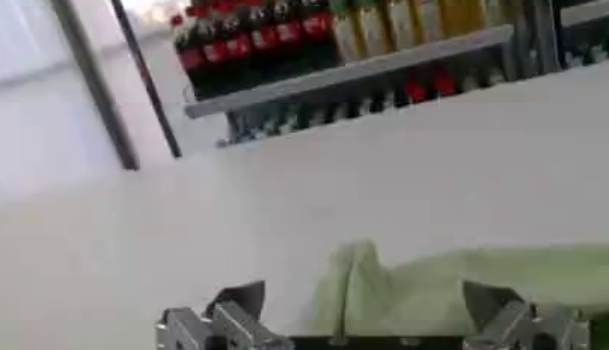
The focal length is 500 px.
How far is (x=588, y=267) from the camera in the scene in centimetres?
25.2

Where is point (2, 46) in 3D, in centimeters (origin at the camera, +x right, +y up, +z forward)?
(-126.5, 54.2, 214.8)

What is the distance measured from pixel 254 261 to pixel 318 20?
101.7cm

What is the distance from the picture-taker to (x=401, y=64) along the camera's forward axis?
1.266 meters

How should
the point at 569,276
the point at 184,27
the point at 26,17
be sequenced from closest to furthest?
1. the point at 569,276
2. the point at 184,27
3. the point at 26,17

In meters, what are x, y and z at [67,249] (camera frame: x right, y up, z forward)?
(-0.230, -0.073, 0.499)

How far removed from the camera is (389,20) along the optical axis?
126.2 cm

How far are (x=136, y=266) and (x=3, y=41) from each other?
7.026ft

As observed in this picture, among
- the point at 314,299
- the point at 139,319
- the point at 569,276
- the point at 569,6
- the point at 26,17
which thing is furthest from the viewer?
the point at 26,17

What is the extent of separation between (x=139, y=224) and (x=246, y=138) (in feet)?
3.307

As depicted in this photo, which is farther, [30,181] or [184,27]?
[30,181]

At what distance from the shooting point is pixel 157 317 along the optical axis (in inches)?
13.39

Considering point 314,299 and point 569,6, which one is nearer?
point 314,299

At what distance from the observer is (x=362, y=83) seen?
5.013 ft

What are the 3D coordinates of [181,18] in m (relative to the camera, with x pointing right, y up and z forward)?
(-0.331, 0.424, 1.368)

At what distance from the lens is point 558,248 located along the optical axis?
276 millimetres

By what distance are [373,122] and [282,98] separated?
1054 millimetres

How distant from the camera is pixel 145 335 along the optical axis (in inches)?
12.78

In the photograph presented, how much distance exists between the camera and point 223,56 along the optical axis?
1.350 metres

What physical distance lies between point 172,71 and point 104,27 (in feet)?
1.299

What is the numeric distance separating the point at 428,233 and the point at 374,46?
1.014m

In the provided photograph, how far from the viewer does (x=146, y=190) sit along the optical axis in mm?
592

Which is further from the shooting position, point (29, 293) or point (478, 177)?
point (29, 293)
